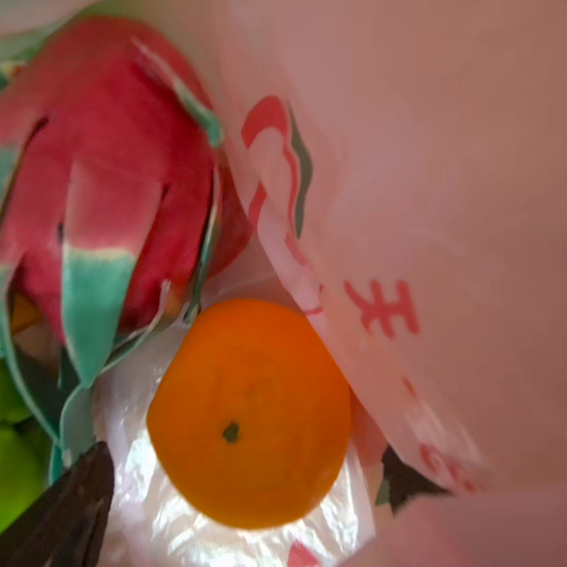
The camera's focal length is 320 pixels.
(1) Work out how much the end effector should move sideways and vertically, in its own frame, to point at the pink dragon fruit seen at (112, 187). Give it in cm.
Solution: 3.9 cm left; 6.7 cm up
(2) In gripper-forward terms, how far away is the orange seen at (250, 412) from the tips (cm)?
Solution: 1.2 cm
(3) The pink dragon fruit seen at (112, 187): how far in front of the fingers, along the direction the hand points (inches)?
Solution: 1.2 in
